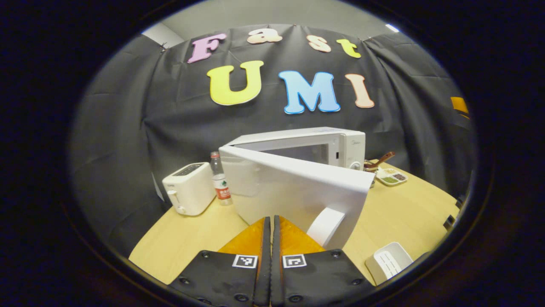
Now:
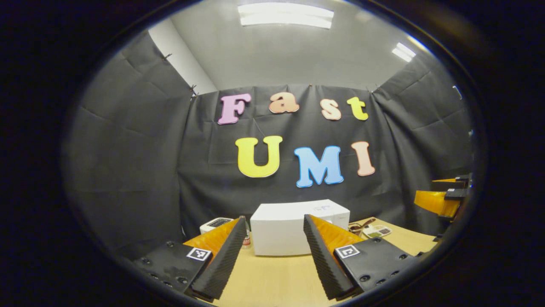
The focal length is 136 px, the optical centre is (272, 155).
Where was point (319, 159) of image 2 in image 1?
[310, 83]
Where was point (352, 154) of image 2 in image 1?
[347, 84]
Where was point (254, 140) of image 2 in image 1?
[230, 68]
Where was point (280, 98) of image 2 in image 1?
[260, 32]
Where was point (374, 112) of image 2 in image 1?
[367, 56]
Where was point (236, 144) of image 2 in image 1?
[207, 75]
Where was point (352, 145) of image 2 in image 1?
[346, 75]
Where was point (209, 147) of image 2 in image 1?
[177, 85]
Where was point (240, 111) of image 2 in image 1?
[213, 47]
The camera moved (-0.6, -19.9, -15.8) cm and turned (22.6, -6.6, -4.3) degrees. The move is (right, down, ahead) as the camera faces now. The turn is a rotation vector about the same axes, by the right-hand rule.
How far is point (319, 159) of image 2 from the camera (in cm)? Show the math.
Same point in image 1: (310, 83)
Lens distortion: too large to triangulate
Estimated depth: about 96.9 cm
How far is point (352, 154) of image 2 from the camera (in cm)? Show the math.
Same point in image 1: (347, 84)
Lens distortion: too large to triangulate
Estimated depth: about 96.6 cm
